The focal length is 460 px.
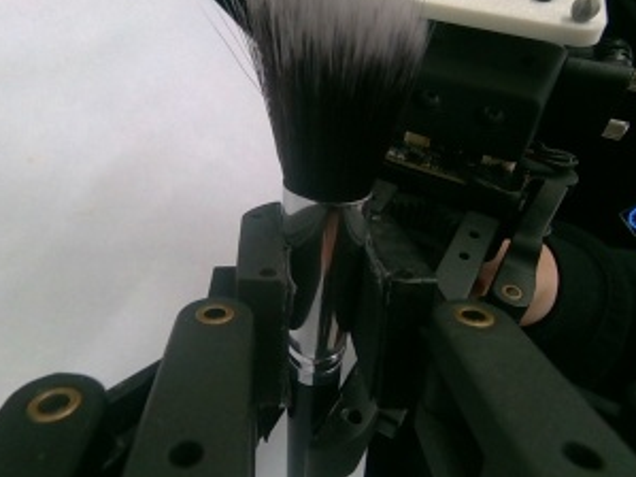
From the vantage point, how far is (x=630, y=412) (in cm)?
6.6

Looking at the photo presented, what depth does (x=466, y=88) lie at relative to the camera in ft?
0.470

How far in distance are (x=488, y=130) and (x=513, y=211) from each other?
26 millimetres

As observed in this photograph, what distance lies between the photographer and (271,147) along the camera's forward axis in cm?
36.3

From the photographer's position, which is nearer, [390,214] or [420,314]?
[420,314]

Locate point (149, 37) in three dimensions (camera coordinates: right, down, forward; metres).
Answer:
(-0.121, -0.144, 0.320)

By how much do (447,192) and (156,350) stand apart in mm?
138

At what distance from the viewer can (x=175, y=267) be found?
23.2 centimetres

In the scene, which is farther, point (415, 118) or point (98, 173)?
point (98, 173)

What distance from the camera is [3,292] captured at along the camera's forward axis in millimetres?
162

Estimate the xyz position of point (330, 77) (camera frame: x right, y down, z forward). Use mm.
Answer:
(2, -26, 76)

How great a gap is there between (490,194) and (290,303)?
0.289 feet

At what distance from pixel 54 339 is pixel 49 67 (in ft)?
0.513

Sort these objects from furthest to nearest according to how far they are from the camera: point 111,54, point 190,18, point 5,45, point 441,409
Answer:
1. point 190,18
2. point 111,54
3. point 5,45
4. point 441,409

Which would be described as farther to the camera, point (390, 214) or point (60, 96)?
point (60, 96)

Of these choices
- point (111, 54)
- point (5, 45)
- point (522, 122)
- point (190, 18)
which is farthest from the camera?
point (190, 18)

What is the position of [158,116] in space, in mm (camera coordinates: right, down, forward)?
(-101, -78, 284)

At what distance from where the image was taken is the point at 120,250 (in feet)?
0.695

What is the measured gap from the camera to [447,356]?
7.2cm

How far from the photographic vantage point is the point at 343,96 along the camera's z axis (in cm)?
7.7

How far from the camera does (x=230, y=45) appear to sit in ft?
1.317

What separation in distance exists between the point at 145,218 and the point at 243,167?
104 mm

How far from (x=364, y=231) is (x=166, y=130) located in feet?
0.735
